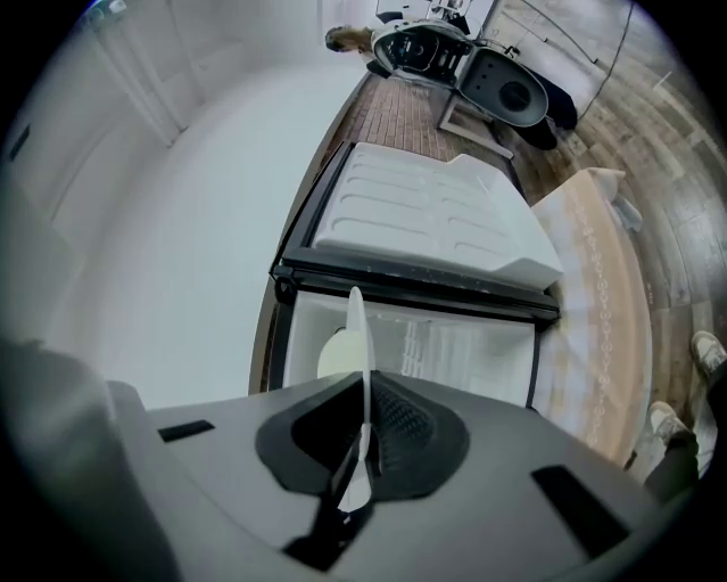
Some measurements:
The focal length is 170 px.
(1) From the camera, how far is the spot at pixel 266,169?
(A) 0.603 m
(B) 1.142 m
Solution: A
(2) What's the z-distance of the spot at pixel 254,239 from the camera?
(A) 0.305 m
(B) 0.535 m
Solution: B
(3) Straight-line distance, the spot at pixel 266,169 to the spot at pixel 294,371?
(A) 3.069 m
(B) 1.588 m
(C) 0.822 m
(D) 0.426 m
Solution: C
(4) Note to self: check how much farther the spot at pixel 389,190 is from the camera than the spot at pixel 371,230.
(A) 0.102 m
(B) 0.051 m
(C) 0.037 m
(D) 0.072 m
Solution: B
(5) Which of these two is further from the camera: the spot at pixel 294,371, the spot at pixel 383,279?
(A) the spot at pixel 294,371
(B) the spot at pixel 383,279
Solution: A
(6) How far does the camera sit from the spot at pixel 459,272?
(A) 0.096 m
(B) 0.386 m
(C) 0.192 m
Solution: C
